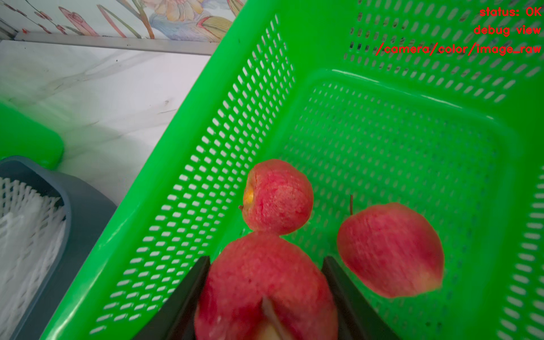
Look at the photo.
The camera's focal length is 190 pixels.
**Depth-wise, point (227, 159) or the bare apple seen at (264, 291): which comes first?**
the bare apple seen at (264, 291)

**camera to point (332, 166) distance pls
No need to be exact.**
around 19 centimetres

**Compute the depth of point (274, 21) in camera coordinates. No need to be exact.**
around 15 centimetres

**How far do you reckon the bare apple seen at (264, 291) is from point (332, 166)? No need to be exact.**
around 14 centimetres

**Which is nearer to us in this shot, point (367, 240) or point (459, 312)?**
point (367, 240)

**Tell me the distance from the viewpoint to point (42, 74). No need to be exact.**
around 35 centimetres

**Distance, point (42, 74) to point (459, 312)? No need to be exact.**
around 65 centimetres

